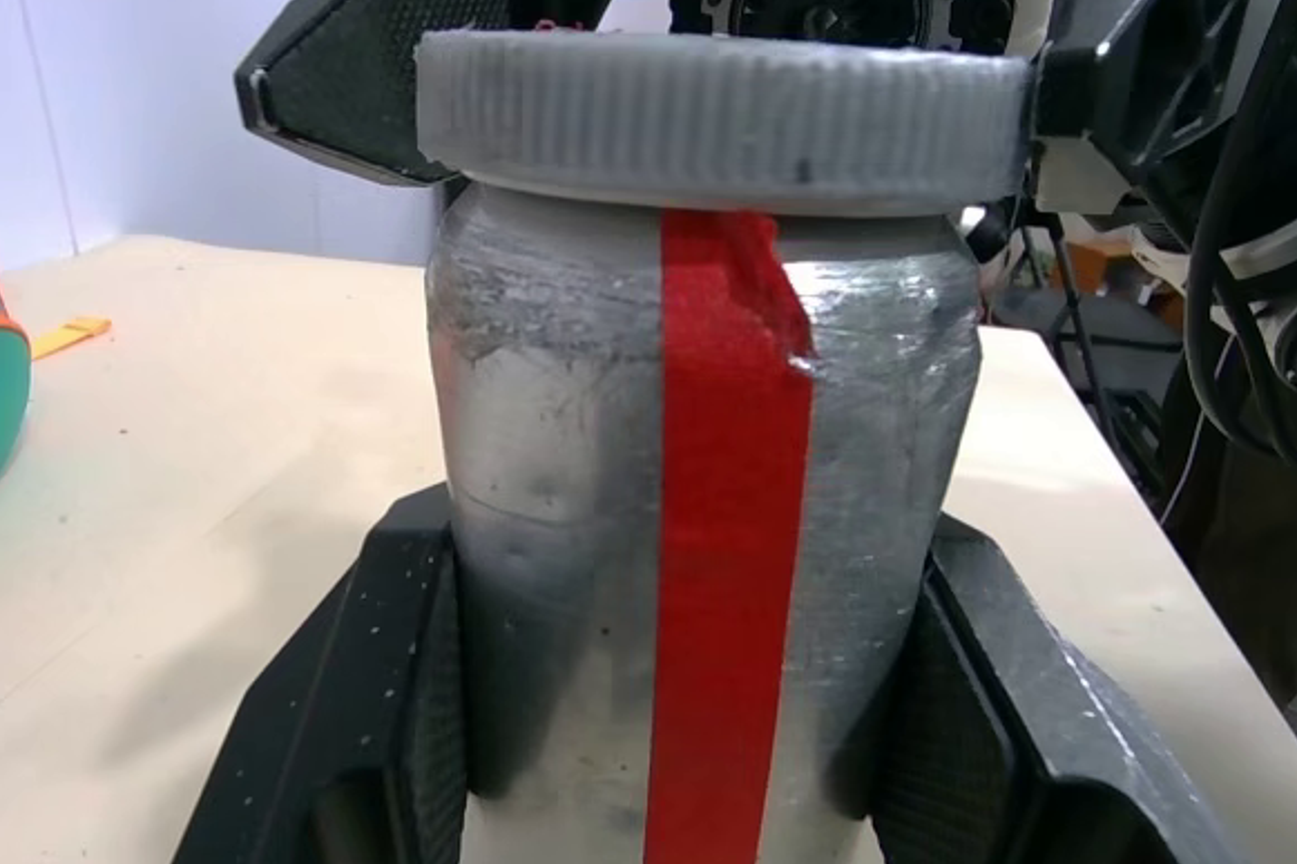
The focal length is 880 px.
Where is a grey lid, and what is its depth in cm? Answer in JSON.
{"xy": [581, 114], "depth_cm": 5.7}
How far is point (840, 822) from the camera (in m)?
0.08
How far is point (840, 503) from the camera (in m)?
0.06
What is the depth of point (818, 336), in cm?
5.9
